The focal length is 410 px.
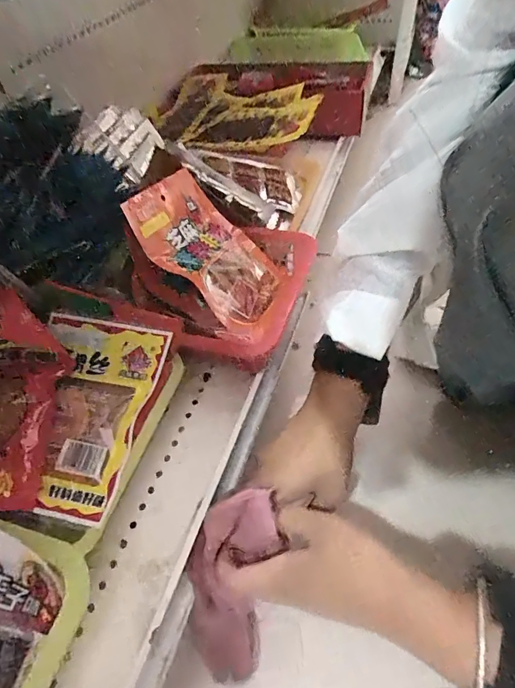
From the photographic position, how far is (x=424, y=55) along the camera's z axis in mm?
1088

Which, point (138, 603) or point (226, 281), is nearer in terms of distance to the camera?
point (138, 603)

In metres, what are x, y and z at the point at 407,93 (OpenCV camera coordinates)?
(0.396, -0.661, 1.082)

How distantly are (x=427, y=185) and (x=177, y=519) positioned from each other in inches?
12.37

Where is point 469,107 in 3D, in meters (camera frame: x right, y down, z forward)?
(0.128, -0.142, 0.246)

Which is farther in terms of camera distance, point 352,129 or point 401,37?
point 401,37

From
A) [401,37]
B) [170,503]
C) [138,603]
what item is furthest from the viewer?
[401,37]

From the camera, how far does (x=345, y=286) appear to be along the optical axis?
34.9 centimetres

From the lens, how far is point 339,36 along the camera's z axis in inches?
33.43

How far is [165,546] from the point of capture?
1.060ft

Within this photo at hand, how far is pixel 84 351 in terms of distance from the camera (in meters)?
0.34

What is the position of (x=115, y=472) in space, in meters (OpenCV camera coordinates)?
(-0.101, 0.092, 0.293)

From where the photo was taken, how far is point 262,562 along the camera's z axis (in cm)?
28.6

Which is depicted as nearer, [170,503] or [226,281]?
[170,503]

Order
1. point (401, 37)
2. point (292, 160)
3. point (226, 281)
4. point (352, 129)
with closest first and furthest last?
point (226, 281), point (292, 160), point (352, 129), point (401, 37)

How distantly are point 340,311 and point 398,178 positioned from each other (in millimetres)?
108

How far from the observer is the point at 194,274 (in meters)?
0.36

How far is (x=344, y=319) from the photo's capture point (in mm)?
339

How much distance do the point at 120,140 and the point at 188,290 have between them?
259 mm

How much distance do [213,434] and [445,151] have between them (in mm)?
290

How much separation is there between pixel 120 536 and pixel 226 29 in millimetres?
756

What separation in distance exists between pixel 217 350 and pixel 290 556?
0.18 m

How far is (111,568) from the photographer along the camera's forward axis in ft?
1.01
